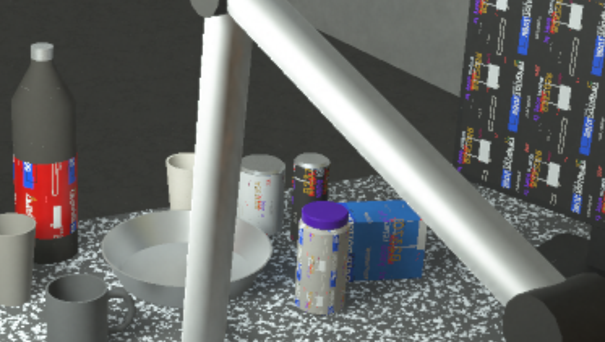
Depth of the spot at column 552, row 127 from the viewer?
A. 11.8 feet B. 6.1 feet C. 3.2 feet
B.
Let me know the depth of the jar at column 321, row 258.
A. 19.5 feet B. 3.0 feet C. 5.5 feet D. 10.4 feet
C.
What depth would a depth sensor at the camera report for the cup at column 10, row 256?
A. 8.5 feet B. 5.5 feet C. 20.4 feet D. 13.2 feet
B.
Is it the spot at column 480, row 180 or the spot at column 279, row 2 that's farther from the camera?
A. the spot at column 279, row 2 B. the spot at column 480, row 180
B.
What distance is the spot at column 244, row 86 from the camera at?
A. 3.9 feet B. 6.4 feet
A.
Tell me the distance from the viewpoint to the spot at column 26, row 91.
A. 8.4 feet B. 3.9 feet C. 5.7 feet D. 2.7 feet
C.
